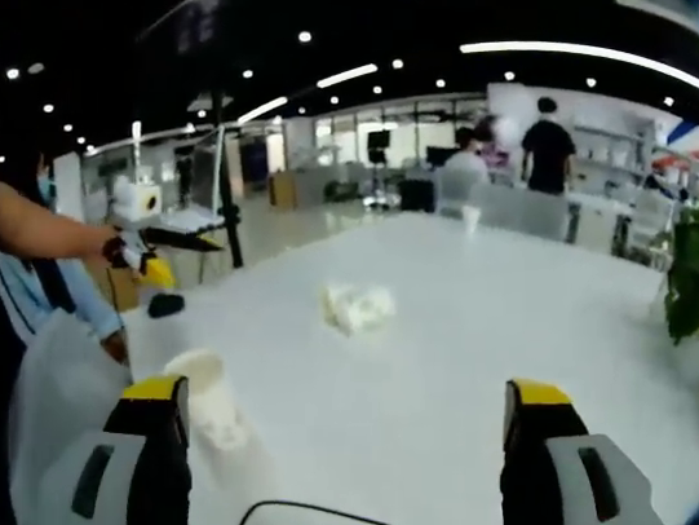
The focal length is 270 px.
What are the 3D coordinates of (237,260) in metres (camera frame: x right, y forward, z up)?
(-0.368, 0.848, 0.006)

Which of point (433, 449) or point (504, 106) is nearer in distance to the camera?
point (433, 449)

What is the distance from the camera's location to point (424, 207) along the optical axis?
4.397 m

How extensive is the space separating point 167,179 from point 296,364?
6.123 meters

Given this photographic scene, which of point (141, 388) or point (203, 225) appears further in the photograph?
point (203, 225)

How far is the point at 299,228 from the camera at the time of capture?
4140mm

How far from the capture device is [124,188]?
0.281 metres

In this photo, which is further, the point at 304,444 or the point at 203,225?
the point at 203,225

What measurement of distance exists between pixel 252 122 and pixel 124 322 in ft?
19.861

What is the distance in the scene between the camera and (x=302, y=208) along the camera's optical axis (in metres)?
5.457

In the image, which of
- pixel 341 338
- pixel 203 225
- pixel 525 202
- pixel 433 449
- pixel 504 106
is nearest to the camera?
pixel 433 449

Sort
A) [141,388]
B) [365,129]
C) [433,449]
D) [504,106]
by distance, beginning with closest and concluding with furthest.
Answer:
[141,388]
[433,449]
[504,106]
[365,129]

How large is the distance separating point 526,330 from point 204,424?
1.612 feet

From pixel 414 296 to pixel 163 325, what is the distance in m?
0.529

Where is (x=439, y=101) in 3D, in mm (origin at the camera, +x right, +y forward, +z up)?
(1915, 4834, 3374)

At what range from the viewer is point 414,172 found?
4935 millimetres

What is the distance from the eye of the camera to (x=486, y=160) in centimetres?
262.0

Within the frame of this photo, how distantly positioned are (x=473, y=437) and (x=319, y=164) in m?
5.893

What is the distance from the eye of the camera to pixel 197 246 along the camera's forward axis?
0.407 m

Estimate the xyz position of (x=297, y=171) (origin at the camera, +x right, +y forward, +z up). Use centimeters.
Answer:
(-104.4, 530.0, 185.2)

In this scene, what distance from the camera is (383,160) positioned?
487.9cm

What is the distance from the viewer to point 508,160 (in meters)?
2.513

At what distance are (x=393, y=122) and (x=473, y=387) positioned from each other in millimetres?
6123
